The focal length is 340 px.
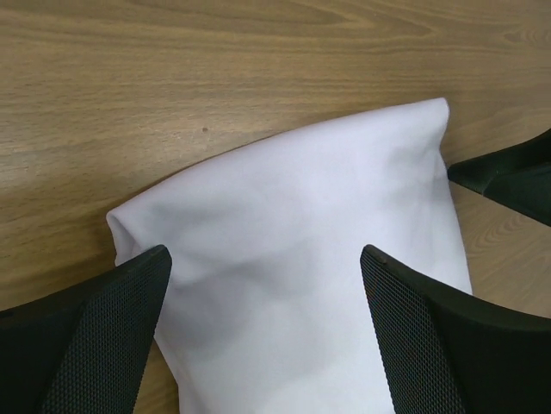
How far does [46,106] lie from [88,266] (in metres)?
0.071

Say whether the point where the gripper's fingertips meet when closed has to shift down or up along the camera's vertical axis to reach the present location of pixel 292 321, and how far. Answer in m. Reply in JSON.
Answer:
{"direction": "down", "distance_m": 0.041}

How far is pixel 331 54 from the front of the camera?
0.229 metres

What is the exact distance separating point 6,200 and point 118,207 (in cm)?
4.4

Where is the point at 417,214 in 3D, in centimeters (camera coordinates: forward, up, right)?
(24.2, -0.2, 10.1)

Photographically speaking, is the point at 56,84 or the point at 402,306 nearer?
the point at 402,306

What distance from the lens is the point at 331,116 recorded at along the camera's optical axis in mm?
230

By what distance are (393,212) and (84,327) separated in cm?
19.5

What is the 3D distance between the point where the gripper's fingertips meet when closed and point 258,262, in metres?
0.027

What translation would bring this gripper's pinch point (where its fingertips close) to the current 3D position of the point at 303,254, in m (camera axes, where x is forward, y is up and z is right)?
(0.040, -0.006, 0.021)

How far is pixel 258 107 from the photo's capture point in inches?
7.80

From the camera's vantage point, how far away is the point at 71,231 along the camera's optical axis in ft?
0.483

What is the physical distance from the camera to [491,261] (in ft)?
1.214

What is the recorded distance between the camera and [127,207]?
139mm

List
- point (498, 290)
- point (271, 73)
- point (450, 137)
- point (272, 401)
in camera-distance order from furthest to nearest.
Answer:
point (498, 290), point (450, 137), point (271, 73), point (272, 401)

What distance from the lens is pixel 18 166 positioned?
13.6cm

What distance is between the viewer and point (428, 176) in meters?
0.250

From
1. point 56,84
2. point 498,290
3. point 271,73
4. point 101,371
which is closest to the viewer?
point 101,371

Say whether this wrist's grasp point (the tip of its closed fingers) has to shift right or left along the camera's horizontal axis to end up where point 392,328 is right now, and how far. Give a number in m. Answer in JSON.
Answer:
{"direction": "right", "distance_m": 0.044}

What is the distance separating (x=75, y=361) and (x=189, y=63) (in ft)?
0.481

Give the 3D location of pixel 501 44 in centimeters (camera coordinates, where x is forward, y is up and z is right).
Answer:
(36.5, 18.2, 24.5)

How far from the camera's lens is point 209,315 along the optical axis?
0.525 ft

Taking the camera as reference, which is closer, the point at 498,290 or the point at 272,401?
the point at 272,401

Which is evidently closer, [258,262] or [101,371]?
[101,371]

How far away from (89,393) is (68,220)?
85 mm

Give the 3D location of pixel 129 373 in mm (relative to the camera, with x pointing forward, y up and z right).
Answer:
(109, -53, -48)

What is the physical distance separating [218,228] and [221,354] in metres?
0.061
